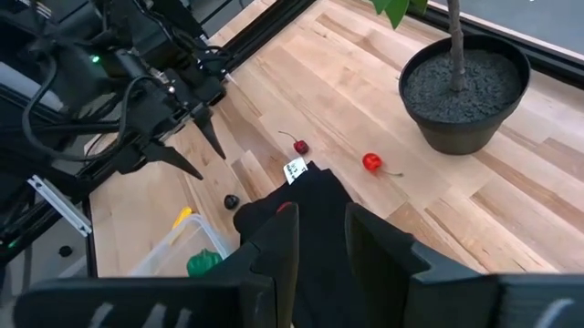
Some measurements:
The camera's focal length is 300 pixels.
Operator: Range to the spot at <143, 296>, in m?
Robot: 0.035m
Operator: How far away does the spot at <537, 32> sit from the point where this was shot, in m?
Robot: 0.391m
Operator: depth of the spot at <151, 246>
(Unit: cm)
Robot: 51.1cm
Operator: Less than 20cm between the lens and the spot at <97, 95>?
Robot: no
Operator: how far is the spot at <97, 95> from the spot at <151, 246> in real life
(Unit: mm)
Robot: 283mm
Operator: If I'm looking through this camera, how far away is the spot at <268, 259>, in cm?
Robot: 6.5cm
